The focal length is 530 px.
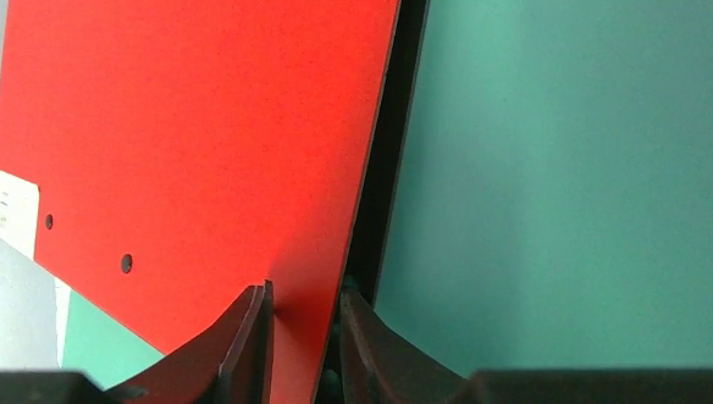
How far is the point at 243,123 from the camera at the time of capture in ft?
0.56

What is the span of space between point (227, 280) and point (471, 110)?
0.307ft

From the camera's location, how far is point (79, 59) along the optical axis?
0.24 m

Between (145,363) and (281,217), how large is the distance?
12.8cm

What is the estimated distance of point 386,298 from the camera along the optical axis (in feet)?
0.53

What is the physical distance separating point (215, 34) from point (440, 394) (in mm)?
168

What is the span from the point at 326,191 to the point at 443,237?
36 mm

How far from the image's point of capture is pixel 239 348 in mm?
92

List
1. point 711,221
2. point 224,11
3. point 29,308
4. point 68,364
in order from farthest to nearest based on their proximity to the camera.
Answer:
point 29,308 > point 68,364 > point 224,11 > point 711,221

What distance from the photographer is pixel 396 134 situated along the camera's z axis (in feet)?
0.51

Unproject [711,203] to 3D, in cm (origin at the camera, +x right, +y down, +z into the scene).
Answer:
(7.3, 0.0, 11.4)

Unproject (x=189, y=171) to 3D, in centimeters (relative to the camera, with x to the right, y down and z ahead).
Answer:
(-6.1, -1.1, 18.7)

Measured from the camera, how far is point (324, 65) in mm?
153

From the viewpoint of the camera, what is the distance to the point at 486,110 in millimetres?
144

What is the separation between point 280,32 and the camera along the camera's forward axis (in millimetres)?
163

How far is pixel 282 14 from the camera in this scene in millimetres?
162

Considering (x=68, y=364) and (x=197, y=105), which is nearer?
(x=197, y=105)

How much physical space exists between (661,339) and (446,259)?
0.05 meters

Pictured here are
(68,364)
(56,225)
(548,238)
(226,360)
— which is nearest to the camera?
(226,360)

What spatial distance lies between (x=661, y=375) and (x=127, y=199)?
212 mm

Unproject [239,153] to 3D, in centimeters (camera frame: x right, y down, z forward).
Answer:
(-3.9, -1.6, 17.2)

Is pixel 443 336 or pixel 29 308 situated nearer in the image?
pixel 443 336

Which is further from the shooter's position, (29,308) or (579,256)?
(29,308)
